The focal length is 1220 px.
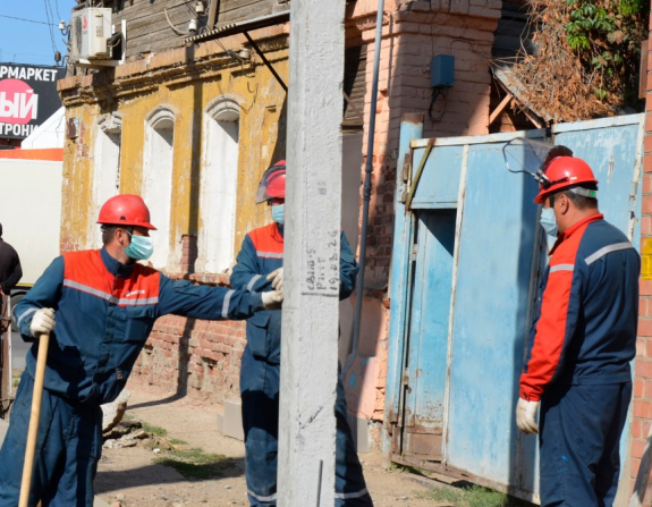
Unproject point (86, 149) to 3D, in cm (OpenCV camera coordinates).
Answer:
(-344, -150, 1773)

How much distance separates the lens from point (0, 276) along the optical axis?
1579 cm

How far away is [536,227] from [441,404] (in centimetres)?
203

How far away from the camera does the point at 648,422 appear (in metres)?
6.47

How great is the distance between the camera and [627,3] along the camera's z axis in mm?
10029

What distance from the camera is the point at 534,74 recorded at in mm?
10090

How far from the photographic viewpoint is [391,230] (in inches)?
391

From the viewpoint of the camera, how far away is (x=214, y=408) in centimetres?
1297

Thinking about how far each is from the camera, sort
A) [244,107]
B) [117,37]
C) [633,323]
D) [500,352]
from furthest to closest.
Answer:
[117,37] > [244,107] > [500,352] > [633,323]

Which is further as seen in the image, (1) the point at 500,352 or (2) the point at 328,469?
(1) the point at 500,352

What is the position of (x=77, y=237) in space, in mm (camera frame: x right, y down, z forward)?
(-3615, -229, 17927)

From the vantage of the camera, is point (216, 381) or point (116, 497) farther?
point (216, 381)

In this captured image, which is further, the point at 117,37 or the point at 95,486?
the point at 117,37

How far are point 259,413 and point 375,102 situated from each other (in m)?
4.18

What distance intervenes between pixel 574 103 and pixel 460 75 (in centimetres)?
97

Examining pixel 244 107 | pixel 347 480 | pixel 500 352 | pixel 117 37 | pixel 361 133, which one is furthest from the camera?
pixel 117 37

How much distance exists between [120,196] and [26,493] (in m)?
1.50

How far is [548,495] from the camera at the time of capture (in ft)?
16.6

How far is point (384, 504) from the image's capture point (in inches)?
317

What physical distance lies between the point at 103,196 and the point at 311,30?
11999 mm

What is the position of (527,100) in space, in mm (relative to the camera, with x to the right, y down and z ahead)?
(1635, -1240, 9861)

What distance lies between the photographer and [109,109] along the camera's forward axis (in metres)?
17.0

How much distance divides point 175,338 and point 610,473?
965cm
